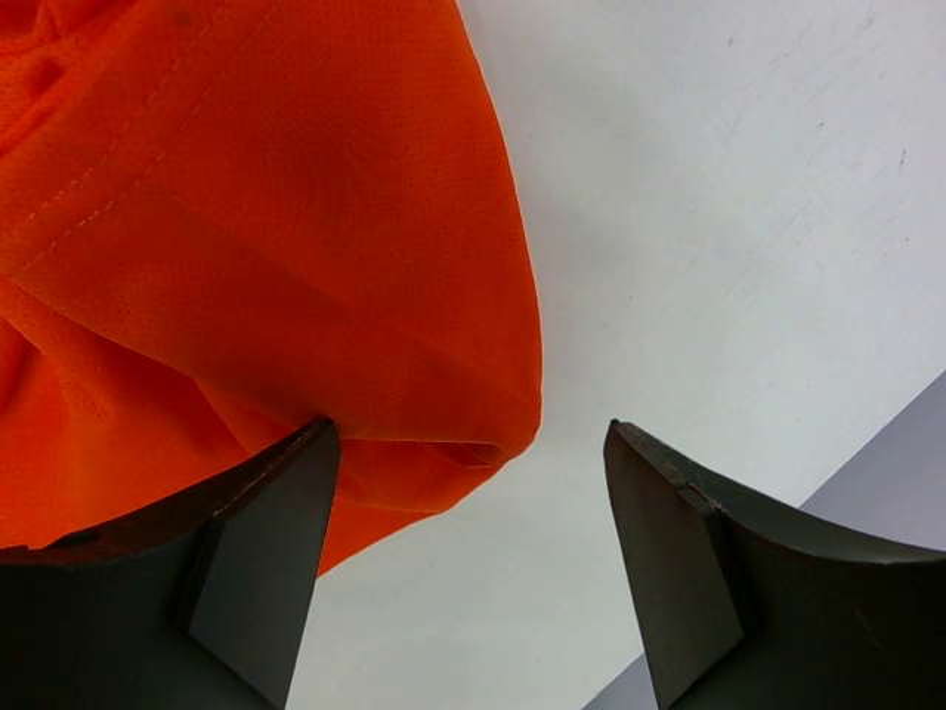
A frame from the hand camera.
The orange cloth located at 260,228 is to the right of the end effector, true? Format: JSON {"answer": false}
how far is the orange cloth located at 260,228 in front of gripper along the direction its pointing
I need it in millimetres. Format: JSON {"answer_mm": 31}
